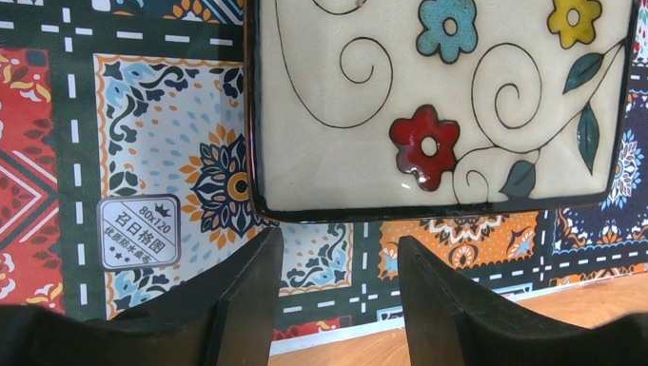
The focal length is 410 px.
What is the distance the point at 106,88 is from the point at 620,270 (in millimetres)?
317

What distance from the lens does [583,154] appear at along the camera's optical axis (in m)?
0.225

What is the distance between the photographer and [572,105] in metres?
0.220

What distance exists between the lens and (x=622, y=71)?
22.1 cm

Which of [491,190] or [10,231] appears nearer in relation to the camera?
[10,231]

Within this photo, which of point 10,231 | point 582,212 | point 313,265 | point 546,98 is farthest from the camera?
point 582,212

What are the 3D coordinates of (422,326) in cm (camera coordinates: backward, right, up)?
(-10.0, 2.4, -3.6)

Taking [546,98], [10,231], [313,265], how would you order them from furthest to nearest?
1. [546,98]
2. [313,265]
3. [10,231]

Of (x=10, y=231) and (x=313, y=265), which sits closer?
(x=10, y=231)

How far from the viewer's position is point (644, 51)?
249 mm

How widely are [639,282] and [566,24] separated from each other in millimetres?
199

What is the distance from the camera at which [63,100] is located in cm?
15.1

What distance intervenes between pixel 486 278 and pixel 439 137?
0.091m

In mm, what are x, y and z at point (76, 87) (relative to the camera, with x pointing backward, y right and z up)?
(-152, -89, 34)

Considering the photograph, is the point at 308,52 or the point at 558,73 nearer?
the point at 308,52

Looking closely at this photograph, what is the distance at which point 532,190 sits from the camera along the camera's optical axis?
0.693 feet

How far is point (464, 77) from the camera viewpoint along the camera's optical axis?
19.7cm

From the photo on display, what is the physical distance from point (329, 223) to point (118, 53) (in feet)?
0.358

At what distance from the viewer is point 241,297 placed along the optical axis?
3.58 inches

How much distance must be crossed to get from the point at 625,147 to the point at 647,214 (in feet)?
0.170

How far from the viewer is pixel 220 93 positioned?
16.9 centimetres

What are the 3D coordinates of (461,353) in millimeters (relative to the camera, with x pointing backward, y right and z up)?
(-68, 23, -29)

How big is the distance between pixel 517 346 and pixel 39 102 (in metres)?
0.167
